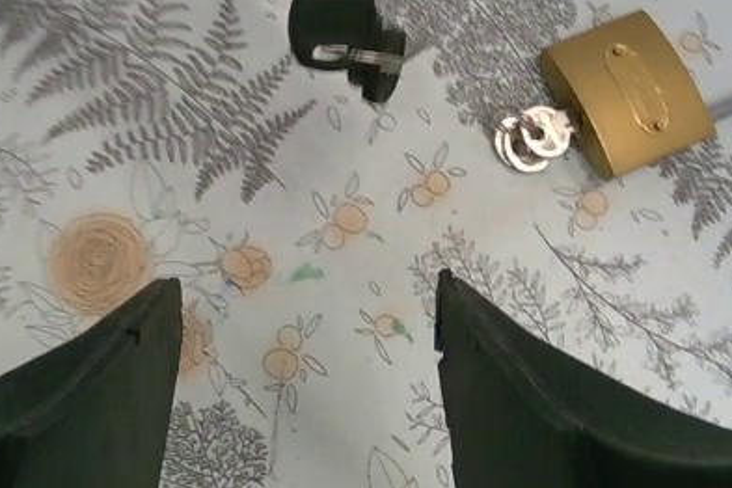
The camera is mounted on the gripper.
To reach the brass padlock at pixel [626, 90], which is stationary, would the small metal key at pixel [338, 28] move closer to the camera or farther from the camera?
farther
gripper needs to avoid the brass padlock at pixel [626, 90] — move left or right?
left
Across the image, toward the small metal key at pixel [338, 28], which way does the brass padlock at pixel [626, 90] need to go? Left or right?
left
